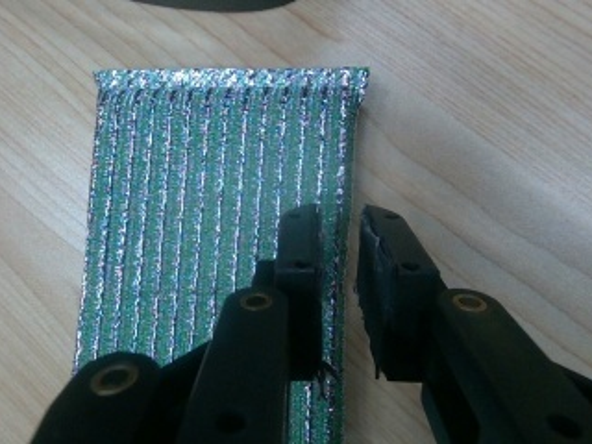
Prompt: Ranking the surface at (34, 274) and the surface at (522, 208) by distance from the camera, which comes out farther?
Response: surface at (34, 274)

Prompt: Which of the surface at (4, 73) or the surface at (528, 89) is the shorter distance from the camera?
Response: surface at (528, 89)

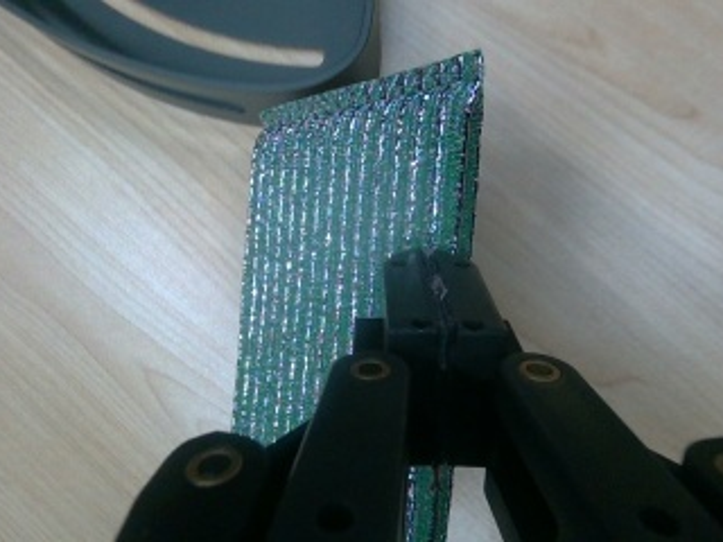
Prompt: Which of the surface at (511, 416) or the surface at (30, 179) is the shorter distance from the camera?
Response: surface at (511, 416)

